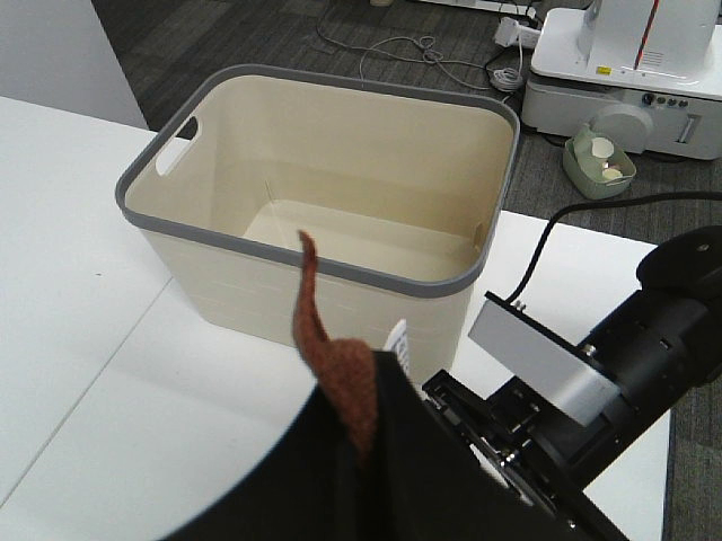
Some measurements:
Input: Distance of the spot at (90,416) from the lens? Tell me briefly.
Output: It's about 0.61 m away.
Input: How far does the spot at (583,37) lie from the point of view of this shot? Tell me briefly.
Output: 1.76 m, roughly.
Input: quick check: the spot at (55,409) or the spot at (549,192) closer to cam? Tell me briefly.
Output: Looks like the spot at (55,409).
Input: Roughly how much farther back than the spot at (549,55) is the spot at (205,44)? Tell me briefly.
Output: 0.69 m farther.
